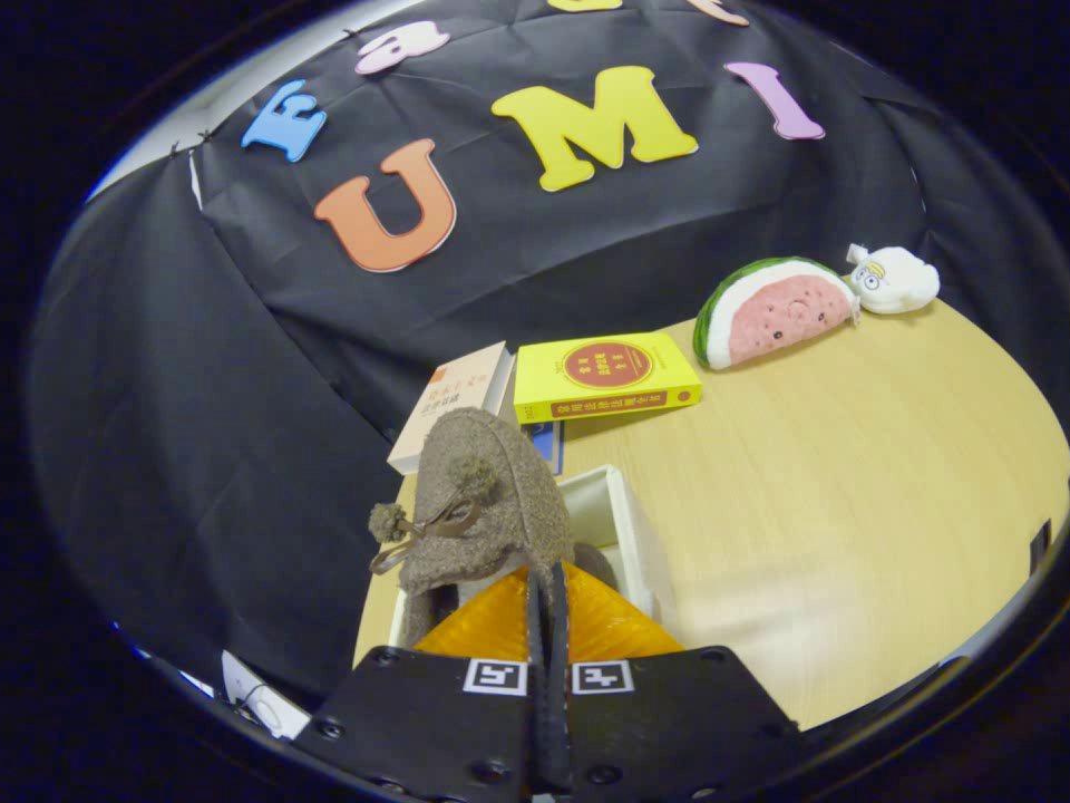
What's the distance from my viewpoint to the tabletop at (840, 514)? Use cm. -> Maybe 27.6 cm.
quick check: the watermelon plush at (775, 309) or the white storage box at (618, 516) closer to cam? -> It looks like the white storage box is nearer.
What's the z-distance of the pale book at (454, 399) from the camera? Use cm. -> 58.3 cm.
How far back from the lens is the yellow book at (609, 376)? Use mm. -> 521 mm or so.
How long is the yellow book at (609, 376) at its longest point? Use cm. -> 27.1 cm.
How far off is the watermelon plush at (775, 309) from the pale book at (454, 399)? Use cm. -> 54.2 cm or so.
